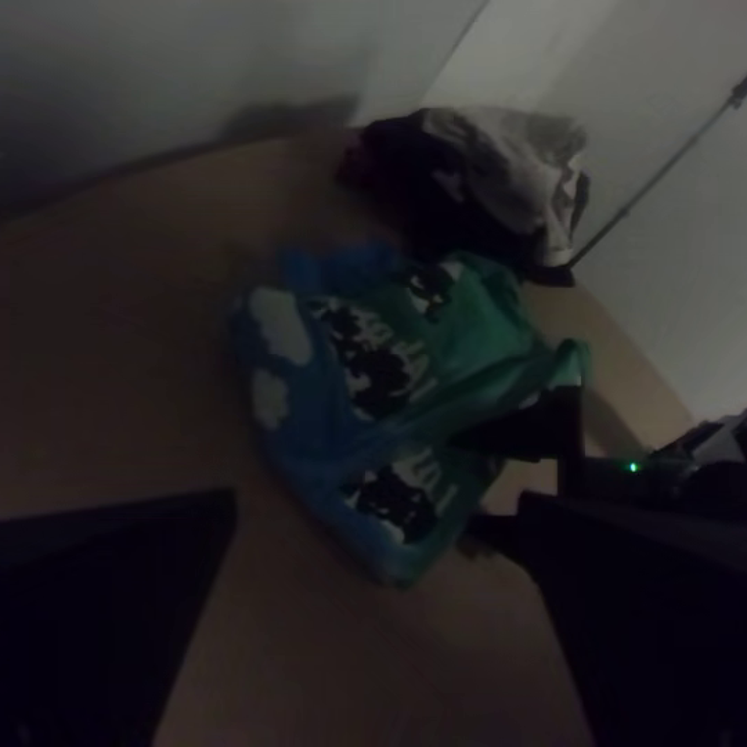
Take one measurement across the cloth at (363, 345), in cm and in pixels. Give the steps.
Physical span ≈ 24.3 cm
Edge pixels: (283, 265), (494, 475)
Span in pixels = √((494 - 283)² + (475 - 265)²) = 298 px
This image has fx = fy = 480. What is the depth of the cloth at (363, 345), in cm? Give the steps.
Distance from the camera = focal length × physical span / span in pixels = 480 × 24.3 / 298 = 39.1 cm
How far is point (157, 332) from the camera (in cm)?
34.4
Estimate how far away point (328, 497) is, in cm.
32.0
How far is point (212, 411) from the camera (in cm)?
33.3
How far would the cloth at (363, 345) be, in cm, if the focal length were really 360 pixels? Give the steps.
Distance from the camera = focal length × physical span / span in pixels = 360 × 24.3 / 298 = 29.4 cm
